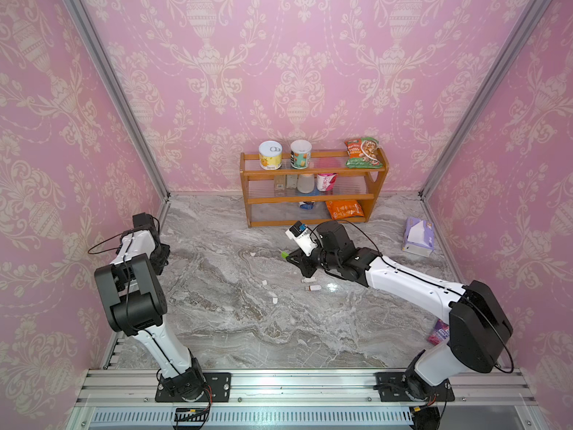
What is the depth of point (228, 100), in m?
0.925
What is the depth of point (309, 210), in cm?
115.8
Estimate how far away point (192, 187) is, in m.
1.249
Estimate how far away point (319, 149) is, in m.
1.075
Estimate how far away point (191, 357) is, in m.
0.677
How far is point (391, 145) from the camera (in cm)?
106.1
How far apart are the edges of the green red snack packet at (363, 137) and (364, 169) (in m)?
0.120
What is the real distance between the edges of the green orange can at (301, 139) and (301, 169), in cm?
9.6
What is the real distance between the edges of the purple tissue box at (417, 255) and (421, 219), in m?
0.136
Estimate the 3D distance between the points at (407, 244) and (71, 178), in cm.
108.2
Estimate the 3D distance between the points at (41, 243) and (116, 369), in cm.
42.0
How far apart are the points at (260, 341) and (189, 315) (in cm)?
24.8
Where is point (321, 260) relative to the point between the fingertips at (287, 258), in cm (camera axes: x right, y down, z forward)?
8.6, -1.0, -11.7
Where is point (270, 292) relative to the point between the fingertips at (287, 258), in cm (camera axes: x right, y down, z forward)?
-5.6, 13.4, 10.9
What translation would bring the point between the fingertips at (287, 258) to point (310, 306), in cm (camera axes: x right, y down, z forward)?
8.1, 17.2, 7.7
